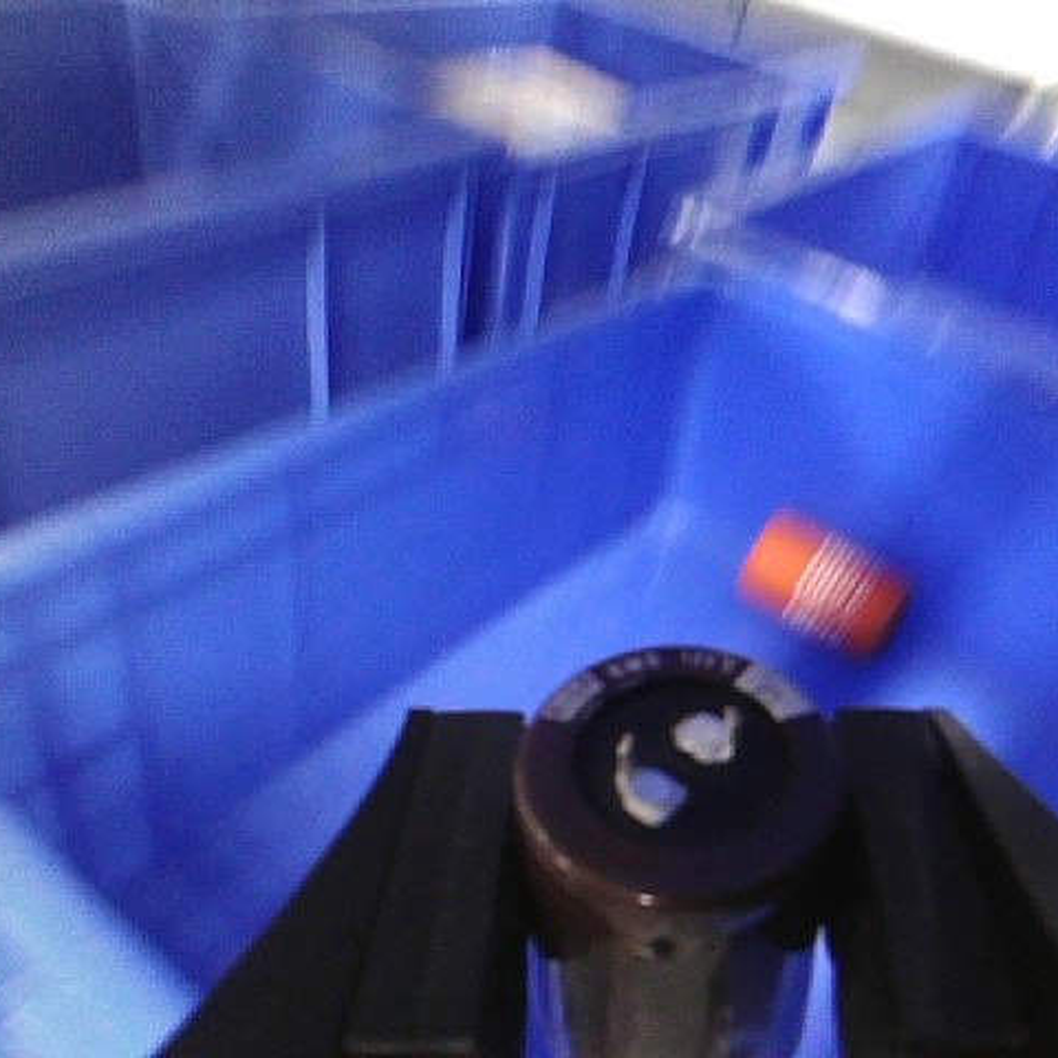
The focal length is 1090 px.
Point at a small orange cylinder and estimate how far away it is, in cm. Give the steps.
Pixel: (821, 583)
Edges: (751, 546), (896, 626)
Apparent size = √((896 - 751)² + (626 - 546)²) = 166 px
Real size ≈ 8.1 cm
Distance from the camera = focal length · real size / apparent size = 1090 · 8.1 / 166 = 53.2 cm
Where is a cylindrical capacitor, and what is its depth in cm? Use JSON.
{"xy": [673, 805], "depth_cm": 9.4}
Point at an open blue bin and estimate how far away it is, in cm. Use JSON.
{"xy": [303, 596], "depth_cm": 39.9}
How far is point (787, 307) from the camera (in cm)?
54.7
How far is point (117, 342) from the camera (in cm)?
42.1
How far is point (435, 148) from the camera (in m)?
0.537
